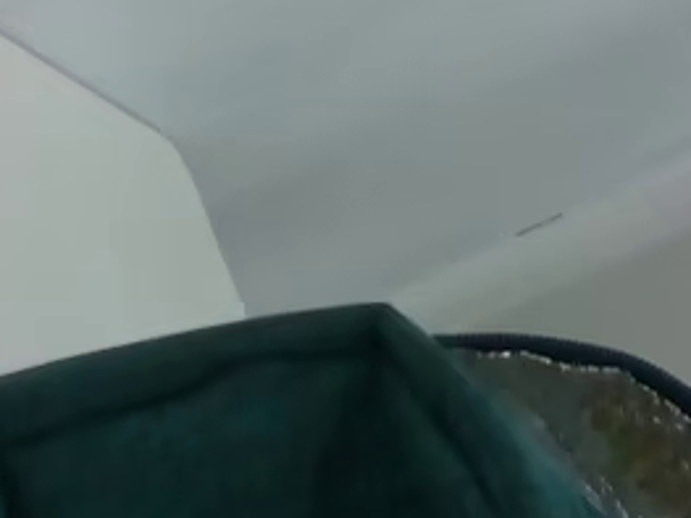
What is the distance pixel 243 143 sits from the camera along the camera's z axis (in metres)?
0.861

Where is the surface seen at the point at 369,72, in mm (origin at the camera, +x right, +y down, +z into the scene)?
(12, -96, 831)

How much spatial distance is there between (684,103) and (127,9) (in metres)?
0.530

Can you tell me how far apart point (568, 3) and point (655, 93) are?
217mm

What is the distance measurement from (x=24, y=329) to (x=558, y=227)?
0.797 metres

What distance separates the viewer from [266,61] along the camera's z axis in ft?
2.528

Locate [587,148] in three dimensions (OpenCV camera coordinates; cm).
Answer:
(16.4, -7.4, 110.3)

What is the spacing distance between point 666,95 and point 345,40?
34.6cm

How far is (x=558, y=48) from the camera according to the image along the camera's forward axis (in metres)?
0.896

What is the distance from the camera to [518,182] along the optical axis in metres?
1.119

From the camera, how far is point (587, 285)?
149.8cm

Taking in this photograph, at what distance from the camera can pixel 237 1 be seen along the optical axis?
0.698 metres

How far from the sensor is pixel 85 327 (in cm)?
59.6

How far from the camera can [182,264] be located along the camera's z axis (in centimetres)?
76.2

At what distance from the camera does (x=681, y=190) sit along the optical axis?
4.356 feet

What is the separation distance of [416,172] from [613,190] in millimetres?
276

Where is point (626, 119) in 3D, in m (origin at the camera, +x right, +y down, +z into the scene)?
(0.185, -0.091, 1.076)

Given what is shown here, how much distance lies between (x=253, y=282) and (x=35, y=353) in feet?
1.889
